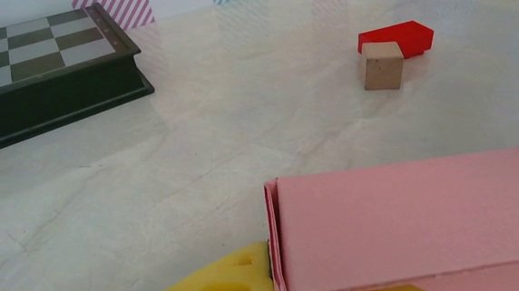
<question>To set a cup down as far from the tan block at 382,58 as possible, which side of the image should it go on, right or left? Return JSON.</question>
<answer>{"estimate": "left"}</answer>
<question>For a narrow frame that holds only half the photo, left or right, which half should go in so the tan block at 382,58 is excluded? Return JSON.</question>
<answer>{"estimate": "left"}</answer>
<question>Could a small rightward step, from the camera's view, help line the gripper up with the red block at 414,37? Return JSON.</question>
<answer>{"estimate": "yes"}</answer>
